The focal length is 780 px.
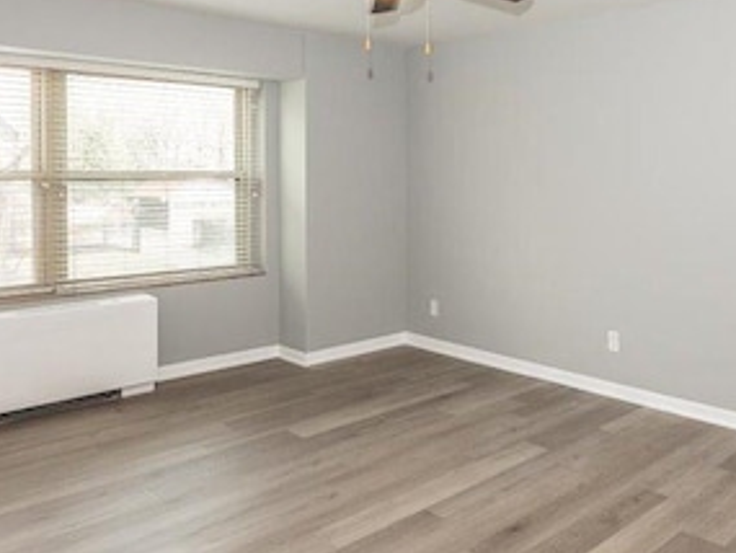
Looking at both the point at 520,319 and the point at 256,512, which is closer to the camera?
the point at 256,512

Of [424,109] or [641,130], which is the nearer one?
[641,130]

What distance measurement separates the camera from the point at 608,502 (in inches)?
127

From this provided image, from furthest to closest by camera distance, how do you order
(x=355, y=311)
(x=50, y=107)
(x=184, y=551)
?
(x=355, y=311) → (x=50, y=107) → (x=184, y=551)

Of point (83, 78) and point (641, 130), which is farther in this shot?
point (83, 78)

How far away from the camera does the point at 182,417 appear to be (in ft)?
16.0

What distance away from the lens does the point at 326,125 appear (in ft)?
19.8

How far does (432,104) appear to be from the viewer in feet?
20.2

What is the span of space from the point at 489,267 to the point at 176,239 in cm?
220

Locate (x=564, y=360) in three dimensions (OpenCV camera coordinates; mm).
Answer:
(1360, 580, 5197)

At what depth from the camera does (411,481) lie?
3628 millimetres

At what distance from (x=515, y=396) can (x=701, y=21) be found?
2.51 m

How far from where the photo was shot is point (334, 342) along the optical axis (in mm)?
6155

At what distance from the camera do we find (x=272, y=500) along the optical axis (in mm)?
3544

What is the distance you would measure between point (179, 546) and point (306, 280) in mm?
3017

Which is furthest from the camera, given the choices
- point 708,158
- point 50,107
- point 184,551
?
point 50,107

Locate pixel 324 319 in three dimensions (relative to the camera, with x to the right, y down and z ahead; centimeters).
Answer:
(-29, 34, 609)

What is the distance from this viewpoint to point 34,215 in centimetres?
532

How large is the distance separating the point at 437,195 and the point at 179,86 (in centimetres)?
193

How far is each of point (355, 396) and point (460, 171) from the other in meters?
1.94

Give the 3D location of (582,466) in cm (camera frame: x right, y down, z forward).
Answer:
(106, 95, 368)

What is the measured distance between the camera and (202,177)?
5.97 metres

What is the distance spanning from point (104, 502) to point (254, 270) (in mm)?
2786
